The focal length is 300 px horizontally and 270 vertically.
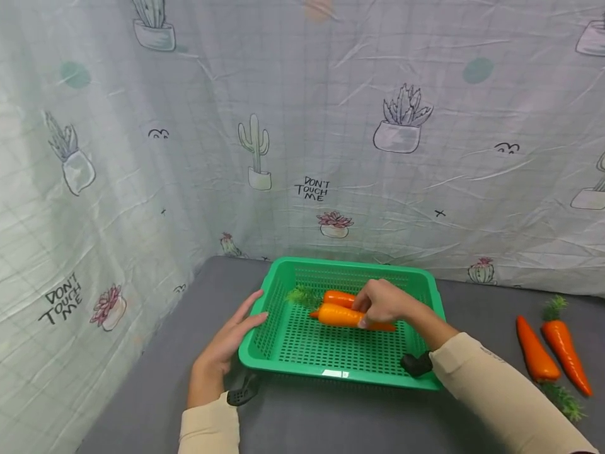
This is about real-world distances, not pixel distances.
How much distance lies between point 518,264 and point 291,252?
1.737 feet

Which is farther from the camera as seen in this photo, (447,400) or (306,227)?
(306,227)

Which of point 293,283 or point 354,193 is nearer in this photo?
point 354,193

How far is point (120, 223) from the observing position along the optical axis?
1.806ft

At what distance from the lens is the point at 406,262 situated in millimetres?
708

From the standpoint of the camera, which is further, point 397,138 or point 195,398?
point 397,138

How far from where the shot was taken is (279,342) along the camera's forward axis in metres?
0.60

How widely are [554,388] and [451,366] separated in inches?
11.02

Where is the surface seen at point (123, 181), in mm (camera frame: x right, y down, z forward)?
(-310, -86, 544)

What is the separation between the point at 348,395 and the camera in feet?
1.70

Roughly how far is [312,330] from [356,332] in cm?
9.3

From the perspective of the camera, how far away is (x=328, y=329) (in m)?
0.62

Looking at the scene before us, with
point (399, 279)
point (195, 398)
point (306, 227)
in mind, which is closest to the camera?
point (195, 398)

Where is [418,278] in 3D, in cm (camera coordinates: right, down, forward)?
(24.3, 12.1, 60.2)

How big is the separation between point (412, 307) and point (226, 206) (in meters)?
0.48

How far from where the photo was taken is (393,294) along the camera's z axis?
1.579 feet

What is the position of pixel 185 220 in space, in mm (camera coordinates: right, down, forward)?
(-267, -16, 703)

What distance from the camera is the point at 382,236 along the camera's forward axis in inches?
26.05

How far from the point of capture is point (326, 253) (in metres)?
0.74

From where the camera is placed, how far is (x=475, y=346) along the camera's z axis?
1.237ft

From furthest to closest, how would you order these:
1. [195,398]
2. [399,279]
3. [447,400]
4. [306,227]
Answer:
1. [306,227]
2. [399,279]
3. [447,400]
4. [195,398]

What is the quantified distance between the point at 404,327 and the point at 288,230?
0.35 metres

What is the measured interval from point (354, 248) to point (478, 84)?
16.92 inches
